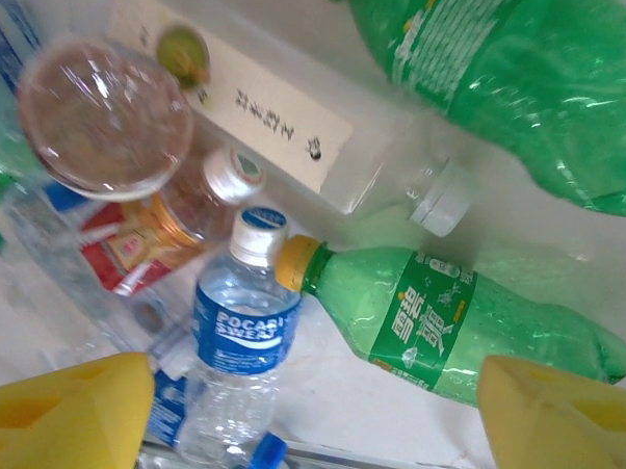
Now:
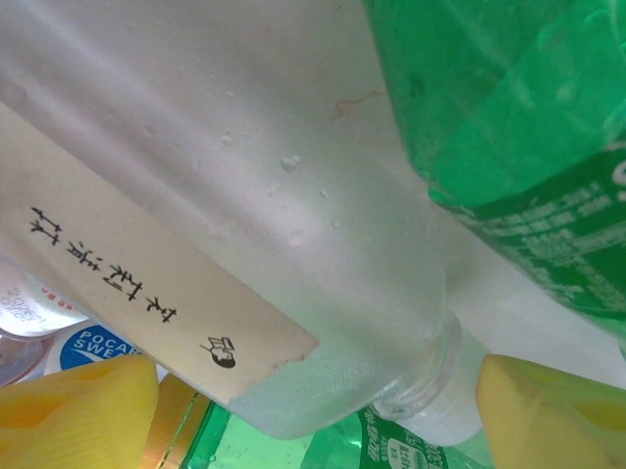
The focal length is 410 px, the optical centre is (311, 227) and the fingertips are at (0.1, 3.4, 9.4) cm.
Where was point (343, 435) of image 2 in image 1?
[400, 251]
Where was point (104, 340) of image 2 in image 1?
[274, 215]
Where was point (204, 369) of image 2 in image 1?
[307, 167]
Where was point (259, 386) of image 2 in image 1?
[332, 167]
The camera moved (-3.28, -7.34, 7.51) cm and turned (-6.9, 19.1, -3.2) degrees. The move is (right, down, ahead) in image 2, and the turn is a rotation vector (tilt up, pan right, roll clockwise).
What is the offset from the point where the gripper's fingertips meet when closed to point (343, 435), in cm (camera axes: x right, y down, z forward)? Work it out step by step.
Same point in image 1: (400, 251)
Lens distortion: small
Corrected for the turn = (400, 251) rotated by (6.9, -19.1, 3.2) degrees = (262, 202)
Parallax in y = 202 - 435 = -233 px
Pixels from centre = 202 - 227 = -25 px
Depth = (focal length · move down - pixels from centre · move ahead) / parallax = (410 · (-7.34) - (-25) · 7.51) / (-233) = (-3009.4 - (-187.75)) / (-233) = -2821.65 / (-233) = 12.1 cm
Right of the camera = (x - centre x) · depth / focal length = (343 - 311) · 12.1 / 410 = 0.9 cm
Down from the camera = (y - centre y) · depth / focal length = (435 - 227) · 12.1 / 410 = 6.1 cm
From the fingertips = (right, down, depth) - fingertips = (0.9, 6.1, 12.1) - (0.1, 3.4, 9.4) = (0.8, 2.7, 2.7) cm
Is that point where the fingertips would close? no
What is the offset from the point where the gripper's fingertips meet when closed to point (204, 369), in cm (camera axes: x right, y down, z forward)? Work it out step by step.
Same point in image 1: (307, 167)
Lens distortion: small
Corrected for the turn = (307, 167) rotated by (6.9, -19.1, 3.2) degrees = (168, 105)
Parallax in y = 105 - 369 = -264 px
Pixels from centre = 105 - 227 = -122 px
Depth = (focal length · move down - pixels from centre · move ahead) / parallax = (410 · (-7.34) - (-122) · 7.51) / (-264) = (-3009.4 - (-916.22)) / (-264) = -2093.18 / (-264) = 7.9 cm
Right of the camera = (x - centre x) · depth / focal length = (204 - 311) · 7.9 / 410 = -2.1 cm
Down from the camera = (y - centre y) · depth / focal length = (369 - 227) · 7.9 / 410 = 2.7 cm
From the fingertips = (right, down, depth) - fingertips = (-2.1, 2.7, 7.9) - (0.1, 3.4, 9.4) = (-2.2, -0.7, -1.5) cm
Is that point where the fingertips would close? maybe
